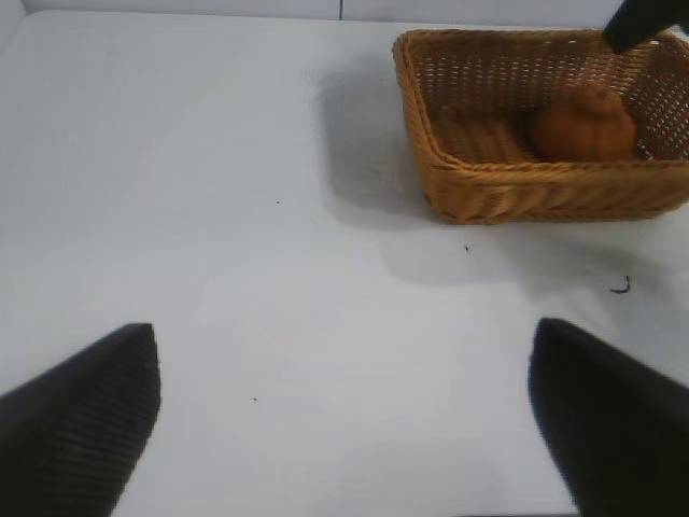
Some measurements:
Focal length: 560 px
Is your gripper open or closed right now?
It's open.

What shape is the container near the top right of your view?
It is roughly rectangular with rounded corners and an open top.

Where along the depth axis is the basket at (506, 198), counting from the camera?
432mm

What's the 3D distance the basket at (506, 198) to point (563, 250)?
80mm

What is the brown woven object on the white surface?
A wicker basket.

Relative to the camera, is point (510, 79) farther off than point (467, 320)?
yes

